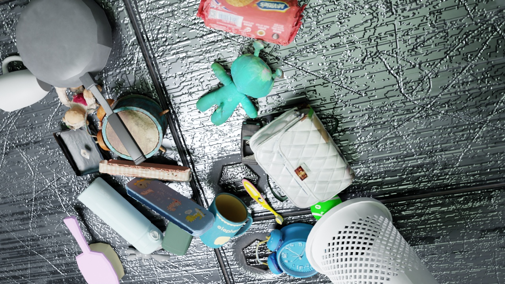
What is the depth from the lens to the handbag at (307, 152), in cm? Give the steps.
Edge pixels: (275, 118), (329, 199)
Physical size parallel to the image plane ≈ 18.3 cm
Size in pixels = sqrt((329 - 275)^2 + (199 - 118)^2) = 97 px
Focal length ≈ 360 px
Distance from the camera = focal length * physical size / size in pixels = 360 * 18.3 / 97 = 67.9 cm
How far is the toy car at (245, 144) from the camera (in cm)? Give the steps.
Edge pixels: (252, 121), (247, 164)
Physical size parallel to the image plane ≈ 8.8 cm
Size in pixels = sqrt((252 - 247)^2 + (164 - 121)^2) = 43 px
Distance from the camera = focal length * physical size / size in pixels = 360 * 8.8 / 43 = 73.7 cm
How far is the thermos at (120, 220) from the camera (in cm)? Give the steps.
Edge pixels: (87, 186), (158, 249)
Physical size parallel to the image plane ≈ 21.5 cm
Size in pixels = sqrt((158 - 87)^2 + (249 - 186)^2) = 95 px
Distance from the camera = focal length * physical size / size in pixels = 360 * 21.5 / 95 = 81.5 cm
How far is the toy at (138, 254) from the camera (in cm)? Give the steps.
Edge pixels: (126, 251), (168, 259)
Physical size parallel to the image plane ≈ 10.5 cm
Size in pixels = sqrt((168 - 126)^2 + (259 - 251)^2) = 43 px
Distance from the camera = focal length * physical size / size in pixels = 360 * 10.5 / 43 = 87.9 cm
